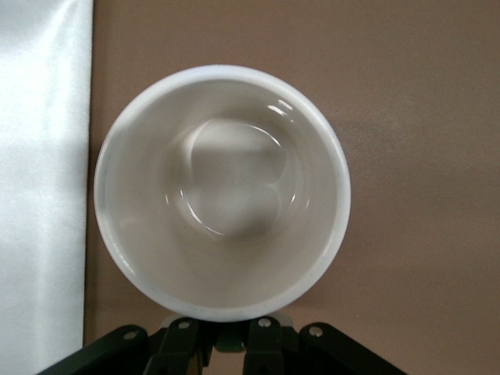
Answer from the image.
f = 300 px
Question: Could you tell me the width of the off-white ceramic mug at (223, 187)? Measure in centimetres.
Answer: Looks like 10.6 centimetres.

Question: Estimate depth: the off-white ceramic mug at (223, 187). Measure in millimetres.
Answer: I'd say 192 millimetres.

